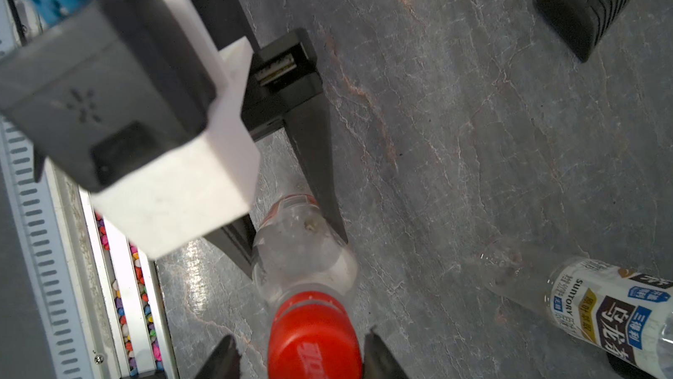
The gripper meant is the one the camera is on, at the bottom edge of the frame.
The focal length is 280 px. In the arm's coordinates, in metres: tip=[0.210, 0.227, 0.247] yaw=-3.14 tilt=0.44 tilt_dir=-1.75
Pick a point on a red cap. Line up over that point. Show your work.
Red cap: pixel (315, 353)
Going straight down, the gripper lands at: (300, 354)
Offset right in the picture ≈ 0.003 m
Offset up in the picture ≈ 0.007 m
Picture right, in the arm's axes = (cos(yaw), sin(yaw)) = (cos(-3.14), sin(-3.14)) = (-1.000, -0.002)
Picture up, in the arm's axes = (-sin(yaw), cos(yaw)) = (0.002, -1.000)
Move = offset right × picture right + offset up × picture up = 0.003 × (-1.000, -0.002) + 0.007 × (0.002, -1.000) = (-0.003, -0.007) m
Goal = tip + move = (0.210, 0.227) + (-0.003, -0.007) = (0.207, 0.220) m
Length of the move = √((-0.003)² + (-0.007)²) = 0.008 m
Lined up already (within 0.02 m)? 0.008 < 0.02, so yes
